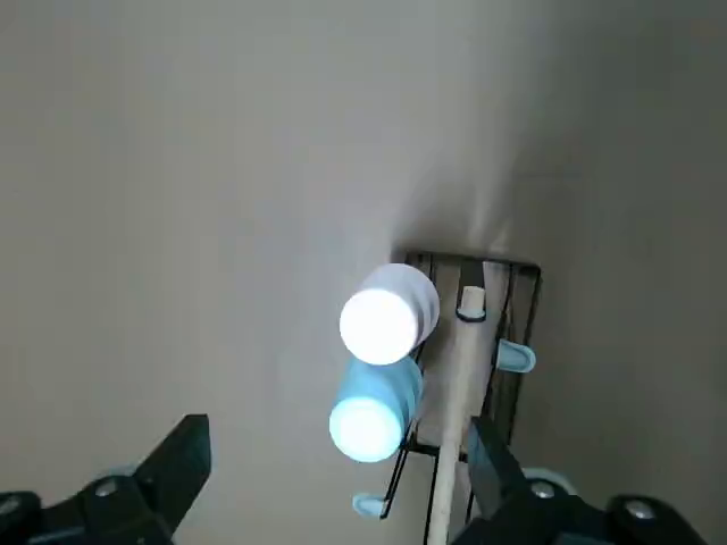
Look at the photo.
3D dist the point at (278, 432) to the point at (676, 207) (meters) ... 0.49
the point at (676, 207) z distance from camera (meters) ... 0.40
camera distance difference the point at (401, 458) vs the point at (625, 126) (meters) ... 0.11
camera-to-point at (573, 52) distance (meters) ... 0.39
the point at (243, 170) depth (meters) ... 0.48
